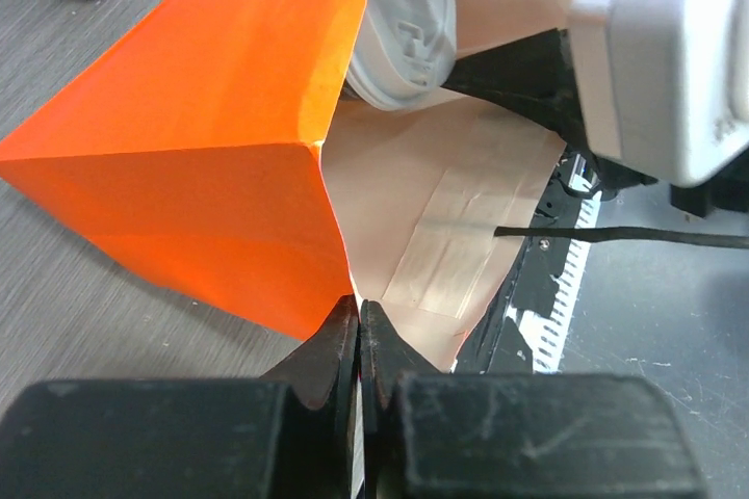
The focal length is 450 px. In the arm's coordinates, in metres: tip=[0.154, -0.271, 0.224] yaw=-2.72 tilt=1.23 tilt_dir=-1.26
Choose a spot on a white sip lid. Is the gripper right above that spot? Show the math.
White sip lid: pixel (406, 42)
Going straight down, the gripper lands at: (278, 363)
Offset right in the picture ≈ 0.026 m
Offset up in the picture ≈ 0.128 m
Picture right, in the arm's axes = (cos(yaw), sin(yaw)) = (cos(-2.72), sin(-2.72)) = (-0.912, -0.409)
Picture up, in the arm's axes = (-sin(yaw), cos(yaw)) = (0.409, -0.912)
Move = offset right * picture right + offset up * picture up = 0.026 * (-0.912, -0.409) + 0.128 * (0.409, -0.912) = (0.029, -0.127) m
Goal = tip + move = (0.154, -0.271) + (0.029, -0.127) = (0.183, -0.398) m
Length of the move = sqrt(0.029^2 + (-0.127)^2) = 0.130 m
Lined up (within 0.02 m)? 0.130 >= 0.02, so no
